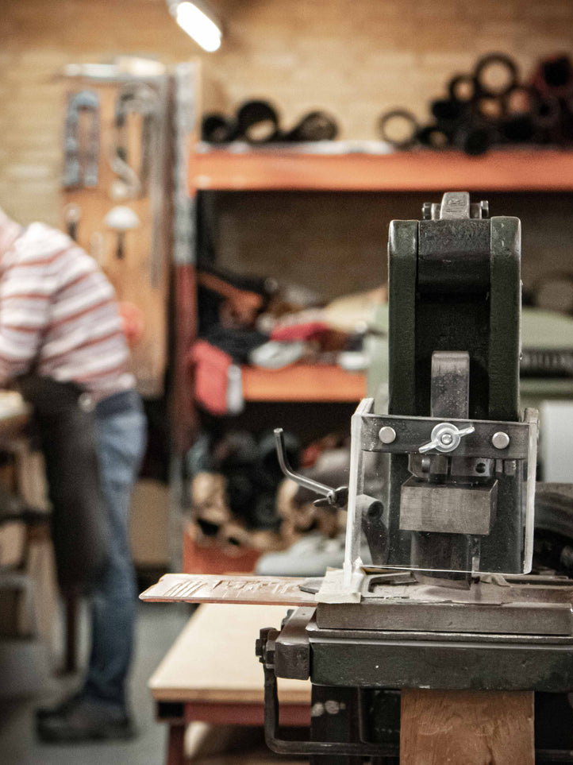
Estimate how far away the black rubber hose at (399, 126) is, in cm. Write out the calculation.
Endpoints: (378, 127), (421, 127)
True size ≈ 20.3 cm
Size in the image = 421 - 378 = 43 px
Focal length ≈ 1020 px
Distance from the camera = focal length · true size / size in the image = 1020 · 20.3 / 43 = 481.5 cm
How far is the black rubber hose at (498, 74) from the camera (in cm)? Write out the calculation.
Endpoints: (472, 74), (518, 74)
True size ≈ 21.4 cm
Size in the image = 518 - 472 = 46 px
Distance from the camera = focal length · true size / size in the image = 1020 · 21.4 / 46 = 474.5 cm
